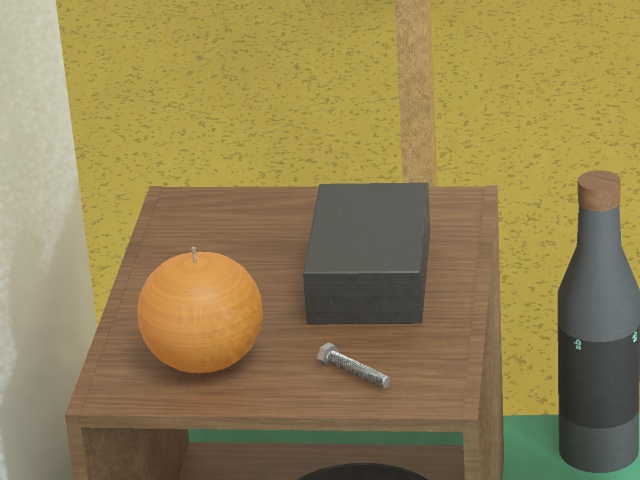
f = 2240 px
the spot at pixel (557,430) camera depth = 172 centimeters
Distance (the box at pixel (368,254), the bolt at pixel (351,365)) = 9 centimeters
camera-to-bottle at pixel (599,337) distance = 161 centimeters
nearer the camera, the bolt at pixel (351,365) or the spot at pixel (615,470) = the bolt at pixel (351,365)
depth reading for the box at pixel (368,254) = 143 centimeters
